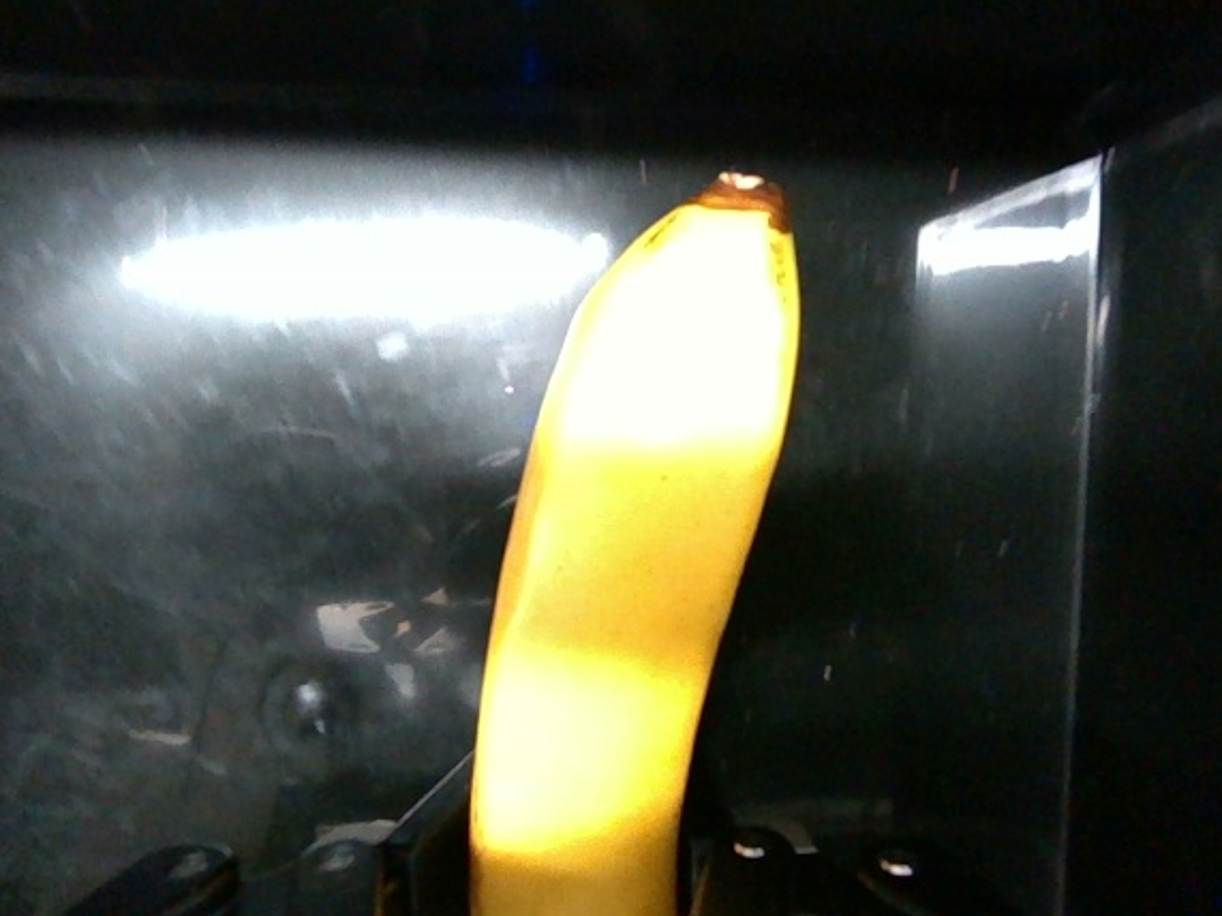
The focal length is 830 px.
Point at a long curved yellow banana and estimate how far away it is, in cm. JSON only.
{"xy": [660, 429], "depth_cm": 10.3}
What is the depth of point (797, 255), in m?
0.150
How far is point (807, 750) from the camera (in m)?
0.163
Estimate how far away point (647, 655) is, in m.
0.110
